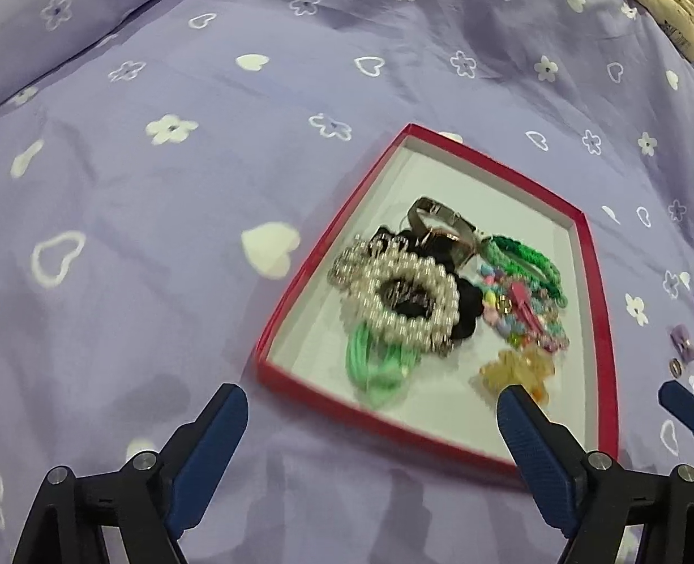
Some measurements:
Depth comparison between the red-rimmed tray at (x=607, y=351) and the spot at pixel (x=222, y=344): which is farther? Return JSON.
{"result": "red-rimmed tray at (x=607, y=351)"}

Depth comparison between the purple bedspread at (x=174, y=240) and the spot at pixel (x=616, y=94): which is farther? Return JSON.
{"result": "spot at pixel (x=616, y=94)"}

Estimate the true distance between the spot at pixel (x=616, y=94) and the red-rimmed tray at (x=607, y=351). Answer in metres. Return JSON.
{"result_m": 0.495}

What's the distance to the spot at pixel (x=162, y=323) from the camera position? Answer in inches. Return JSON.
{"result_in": 6.2}

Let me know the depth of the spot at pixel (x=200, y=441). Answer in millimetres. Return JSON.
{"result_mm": 79}

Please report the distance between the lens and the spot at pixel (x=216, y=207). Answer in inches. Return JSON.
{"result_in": 8.4}

